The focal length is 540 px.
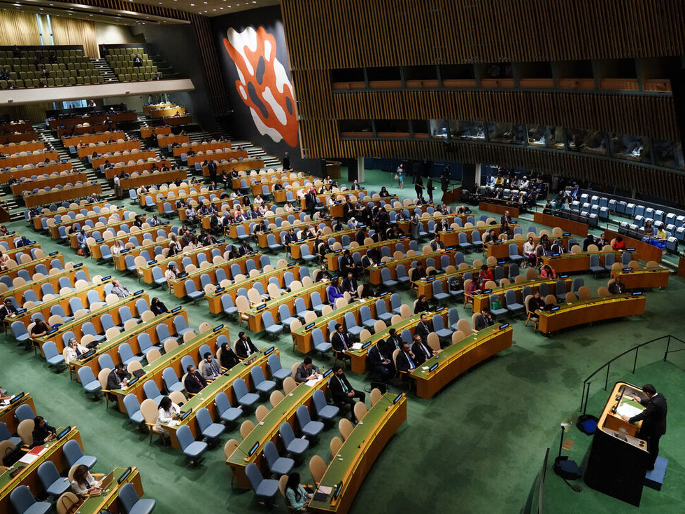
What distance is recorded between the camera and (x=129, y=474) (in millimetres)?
7113

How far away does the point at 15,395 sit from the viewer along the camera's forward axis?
9.00 meters

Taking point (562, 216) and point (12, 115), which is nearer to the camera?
point (562, 216)

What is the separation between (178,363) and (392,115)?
45.1 ft

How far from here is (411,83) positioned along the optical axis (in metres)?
19.7

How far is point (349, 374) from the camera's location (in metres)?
10.6

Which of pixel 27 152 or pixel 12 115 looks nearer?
pixel 27 152

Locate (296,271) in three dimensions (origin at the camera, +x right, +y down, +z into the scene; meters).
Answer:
(-1.20, 0.37, 14.06)

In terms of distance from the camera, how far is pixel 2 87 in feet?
76.5

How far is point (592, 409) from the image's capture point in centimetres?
926

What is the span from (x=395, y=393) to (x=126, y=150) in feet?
65.6

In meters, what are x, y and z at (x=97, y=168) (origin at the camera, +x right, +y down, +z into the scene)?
(-10.70, -3.87, 23.42)

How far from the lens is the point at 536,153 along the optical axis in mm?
17891

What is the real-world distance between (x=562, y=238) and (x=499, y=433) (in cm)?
873

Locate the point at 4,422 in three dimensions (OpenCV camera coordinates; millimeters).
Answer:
(-5264, 2578, 8319)

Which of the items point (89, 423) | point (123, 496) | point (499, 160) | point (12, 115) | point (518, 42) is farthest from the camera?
point (12, 115)

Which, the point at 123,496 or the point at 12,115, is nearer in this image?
the point at 123,496

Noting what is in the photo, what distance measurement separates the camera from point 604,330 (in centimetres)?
1218

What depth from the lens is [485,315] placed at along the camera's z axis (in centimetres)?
1162

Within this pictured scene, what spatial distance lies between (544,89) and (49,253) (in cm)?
1575

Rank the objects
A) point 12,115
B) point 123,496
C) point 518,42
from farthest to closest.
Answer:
point 12,115, point 518,42, point 123,496

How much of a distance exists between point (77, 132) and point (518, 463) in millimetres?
24890

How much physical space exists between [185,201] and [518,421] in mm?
14628
